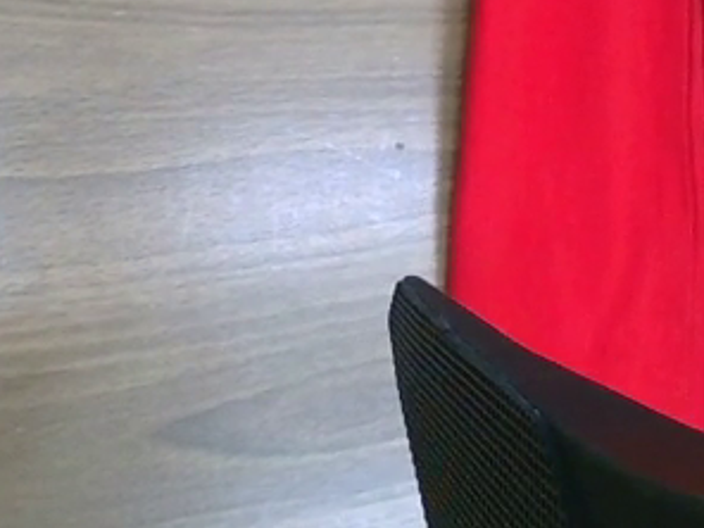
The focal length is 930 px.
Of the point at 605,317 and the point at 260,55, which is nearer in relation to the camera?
the point at 260,55

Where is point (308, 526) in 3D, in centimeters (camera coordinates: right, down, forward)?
(-1.4, 7.9, 29.2)

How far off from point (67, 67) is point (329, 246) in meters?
0.10

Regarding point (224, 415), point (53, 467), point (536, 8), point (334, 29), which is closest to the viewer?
point (53, 467)

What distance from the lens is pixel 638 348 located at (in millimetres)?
338

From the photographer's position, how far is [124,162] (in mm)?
273

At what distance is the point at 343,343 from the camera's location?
30.0 centimetres

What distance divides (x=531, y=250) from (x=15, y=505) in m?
0.18

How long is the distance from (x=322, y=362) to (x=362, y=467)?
0.115 ft

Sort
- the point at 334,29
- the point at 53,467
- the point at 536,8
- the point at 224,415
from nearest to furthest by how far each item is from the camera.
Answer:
1. the point at 53,467
2. the point at 224,415
3. the point at 334,29
4. the point at 536,8

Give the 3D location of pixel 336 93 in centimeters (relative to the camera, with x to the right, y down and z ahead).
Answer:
(-0.5, -5.6, 30.4)

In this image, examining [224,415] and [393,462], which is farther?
[393,462]

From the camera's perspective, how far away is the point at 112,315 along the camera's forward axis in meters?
0.27

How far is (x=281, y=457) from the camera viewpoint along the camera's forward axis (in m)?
0.29

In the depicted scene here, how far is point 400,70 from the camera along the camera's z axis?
31.4 cm

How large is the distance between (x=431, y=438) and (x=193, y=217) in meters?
0.16

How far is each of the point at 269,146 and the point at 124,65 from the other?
2.06 inches

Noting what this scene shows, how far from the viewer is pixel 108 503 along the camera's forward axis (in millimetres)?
267

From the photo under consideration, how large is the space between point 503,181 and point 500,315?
0.04 m

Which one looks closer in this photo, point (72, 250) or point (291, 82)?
point (72, 250)

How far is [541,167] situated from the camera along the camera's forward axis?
326mm

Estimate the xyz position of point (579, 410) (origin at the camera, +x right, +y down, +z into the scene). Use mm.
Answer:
(22, 14, 97)

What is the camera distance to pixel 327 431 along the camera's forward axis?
296 mm
